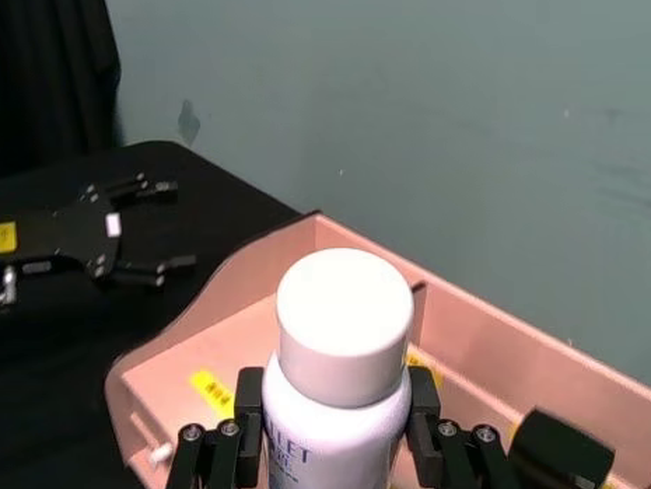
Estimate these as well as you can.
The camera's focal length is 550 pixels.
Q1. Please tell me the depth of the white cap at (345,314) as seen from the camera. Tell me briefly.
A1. Somewhere near 12.9 cm.

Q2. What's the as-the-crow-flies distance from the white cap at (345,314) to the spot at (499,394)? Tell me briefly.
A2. Roughly 26.0 cm in a straight line.

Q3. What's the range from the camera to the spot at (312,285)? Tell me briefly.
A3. It's about 13.6 cm away.

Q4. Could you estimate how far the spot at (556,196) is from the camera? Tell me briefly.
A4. 45.4 cm from the camera.

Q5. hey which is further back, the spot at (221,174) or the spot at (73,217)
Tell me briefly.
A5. The more distant is the spot at (221,174).

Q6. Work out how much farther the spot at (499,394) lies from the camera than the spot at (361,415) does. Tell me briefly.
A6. The spot at (499,394) is farther by 21.8 cm.

